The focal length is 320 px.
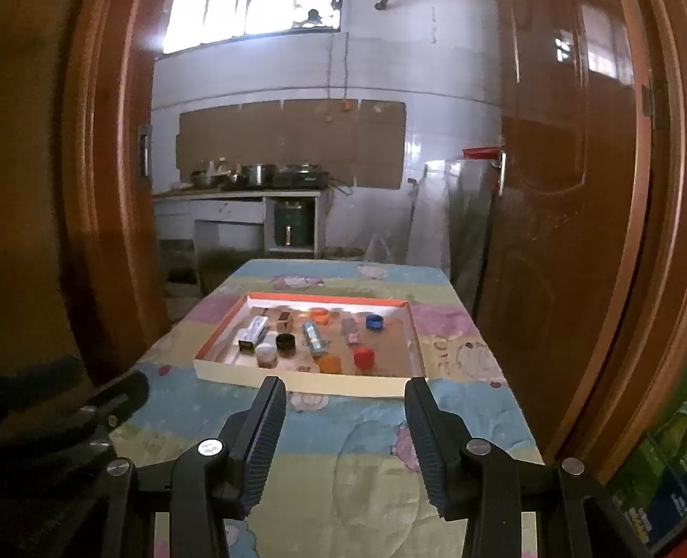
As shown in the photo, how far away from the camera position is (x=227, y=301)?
0.630 meters

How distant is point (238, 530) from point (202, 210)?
6.609 feet

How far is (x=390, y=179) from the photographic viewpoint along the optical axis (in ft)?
7.456

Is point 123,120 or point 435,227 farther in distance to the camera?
point 435,227

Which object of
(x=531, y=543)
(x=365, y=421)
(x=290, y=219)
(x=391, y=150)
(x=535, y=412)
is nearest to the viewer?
(x=531, y=543)

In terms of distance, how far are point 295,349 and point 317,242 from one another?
1.578 m

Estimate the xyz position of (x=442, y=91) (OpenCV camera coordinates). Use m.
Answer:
(0.712, -1.388, 2.026)

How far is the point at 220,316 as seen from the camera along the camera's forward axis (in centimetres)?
55.9

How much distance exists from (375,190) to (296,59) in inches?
47.31

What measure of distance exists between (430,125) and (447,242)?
3.400ft

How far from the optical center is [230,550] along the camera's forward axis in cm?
18.1

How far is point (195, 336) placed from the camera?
491 millimetres

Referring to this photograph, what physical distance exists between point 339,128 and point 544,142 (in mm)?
1705

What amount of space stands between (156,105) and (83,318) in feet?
8.900

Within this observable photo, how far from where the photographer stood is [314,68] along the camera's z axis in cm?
204.0

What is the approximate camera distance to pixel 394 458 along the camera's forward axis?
0.286 meters

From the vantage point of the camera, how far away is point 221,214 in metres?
1.922

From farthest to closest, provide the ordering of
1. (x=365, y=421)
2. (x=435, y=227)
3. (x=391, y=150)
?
(x=391, y=150)
(x=435, y=227)
(x=365, y=421)

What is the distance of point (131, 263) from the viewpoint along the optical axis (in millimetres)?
410

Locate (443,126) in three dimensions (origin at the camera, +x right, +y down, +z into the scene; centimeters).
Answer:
(72.0, -112.7, 211.9)

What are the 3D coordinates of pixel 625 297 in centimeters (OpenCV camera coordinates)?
(53.4, 2.4, 44.2)

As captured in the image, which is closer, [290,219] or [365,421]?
[365,421]

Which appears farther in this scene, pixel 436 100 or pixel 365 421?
pixel 436 100
